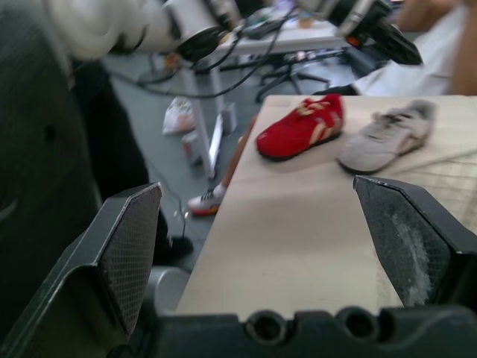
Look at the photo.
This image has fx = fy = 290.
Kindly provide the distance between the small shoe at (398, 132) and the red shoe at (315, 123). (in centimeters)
Approx. 11.7 centimeters.
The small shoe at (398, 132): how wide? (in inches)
Approx. 2.8 inches.
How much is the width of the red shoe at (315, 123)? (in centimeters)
Approx. 7.1 centimeters.
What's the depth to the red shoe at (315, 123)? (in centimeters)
Approx. 45.3 centimeters.
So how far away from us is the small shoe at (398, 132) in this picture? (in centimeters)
Approx. 39.6 centimeters.
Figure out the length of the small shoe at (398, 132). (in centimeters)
Approx. 15.7 centimeters.
